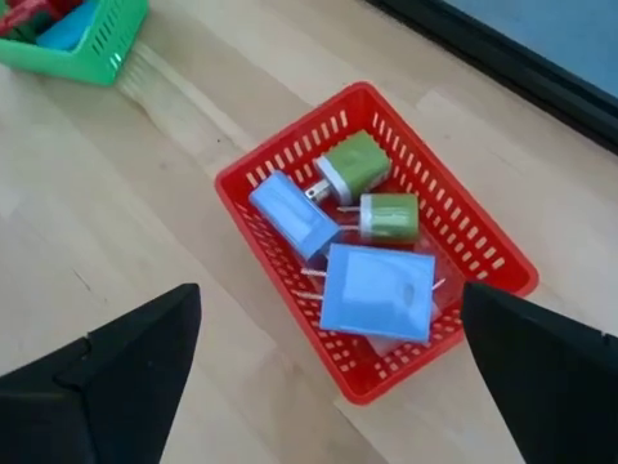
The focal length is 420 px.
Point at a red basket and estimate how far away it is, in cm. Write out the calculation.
Location: (383, 232)
Endpoints: (297, 121), (450, 347)
Size in the image = √((450 − 297)² + (347 − 121)²) = 273 px
Real size ≈ 15.3 cm
Distance from the camera = focal length × real size ÷ size in the image = 420 × 15.3 ÷ 273 = 23.5 cm
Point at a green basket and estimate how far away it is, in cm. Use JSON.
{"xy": [40, 30], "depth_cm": 37.4}
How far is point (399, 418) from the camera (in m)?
0.250
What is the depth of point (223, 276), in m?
0.295
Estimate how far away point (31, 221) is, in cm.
33.8
